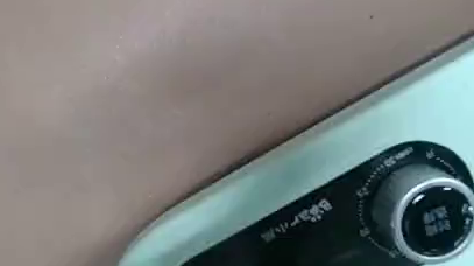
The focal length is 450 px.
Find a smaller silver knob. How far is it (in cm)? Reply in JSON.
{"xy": [424, 210], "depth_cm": 15.7}
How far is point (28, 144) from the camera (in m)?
0.217
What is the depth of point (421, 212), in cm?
15.7
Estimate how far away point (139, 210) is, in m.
0.227
